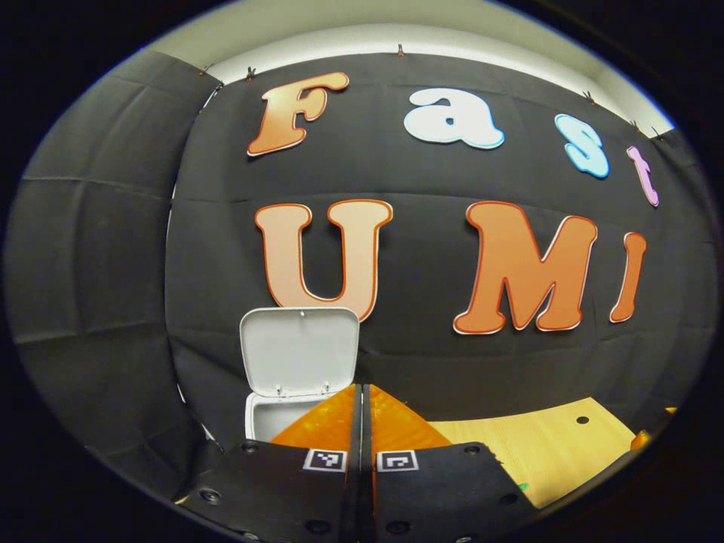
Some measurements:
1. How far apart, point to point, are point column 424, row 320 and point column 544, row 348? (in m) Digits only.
0.330
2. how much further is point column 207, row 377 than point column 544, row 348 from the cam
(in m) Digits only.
0.090
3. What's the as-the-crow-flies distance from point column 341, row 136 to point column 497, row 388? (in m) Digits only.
0.790
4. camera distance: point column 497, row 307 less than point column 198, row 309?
Yes
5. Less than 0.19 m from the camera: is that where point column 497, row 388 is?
No
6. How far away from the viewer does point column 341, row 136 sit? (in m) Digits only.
0.494
